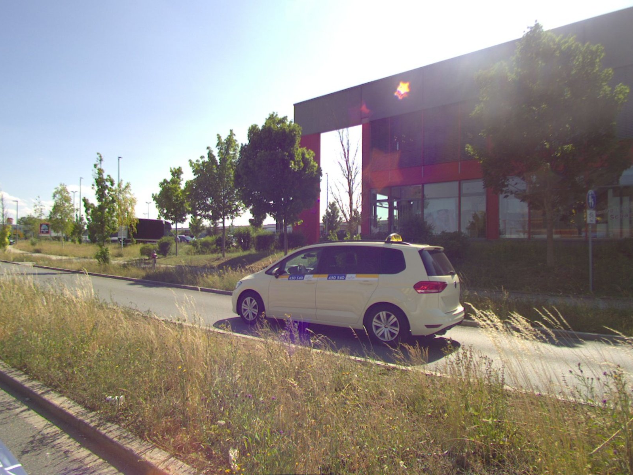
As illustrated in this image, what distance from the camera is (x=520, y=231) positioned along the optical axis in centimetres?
2390

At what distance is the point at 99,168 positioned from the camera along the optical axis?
20.4 metres

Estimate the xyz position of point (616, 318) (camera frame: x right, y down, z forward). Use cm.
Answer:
(630, 166, 872)

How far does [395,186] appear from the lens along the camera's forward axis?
2581 cm

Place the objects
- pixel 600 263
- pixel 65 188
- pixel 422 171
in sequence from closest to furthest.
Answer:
pixel 600 263
pixel 422 171
pixel 65 188

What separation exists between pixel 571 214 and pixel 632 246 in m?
7.14

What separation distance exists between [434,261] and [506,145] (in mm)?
10062

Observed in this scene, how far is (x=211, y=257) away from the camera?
26661mm

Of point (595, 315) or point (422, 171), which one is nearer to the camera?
point (595, 315)

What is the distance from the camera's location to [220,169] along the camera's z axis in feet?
79.0

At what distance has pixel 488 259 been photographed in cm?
579

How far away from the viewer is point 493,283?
5472 mm

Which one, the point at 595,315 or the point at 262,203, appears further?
the point at 262,203

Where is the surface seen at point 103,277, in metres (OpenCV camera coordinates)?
(-9.72, 1.78, 17.43)

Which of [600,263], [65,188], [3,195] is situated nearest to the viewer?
[600,263]

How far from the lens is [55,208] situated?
4093 cm

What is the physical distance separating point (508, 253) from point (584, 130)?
6270mm

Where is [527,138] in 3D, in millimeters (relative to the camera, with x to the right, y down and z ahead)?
(7416, -3380, 14370)

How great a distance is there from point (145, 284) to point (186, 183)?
9.98 metres

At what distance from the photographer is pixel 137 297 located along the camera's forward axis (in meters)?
11.3

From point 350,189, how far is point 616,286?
8896mm

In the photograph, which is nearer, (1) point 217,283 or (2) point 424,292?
(2) point 424,292

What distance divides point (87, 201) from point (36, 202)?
39.1 meters
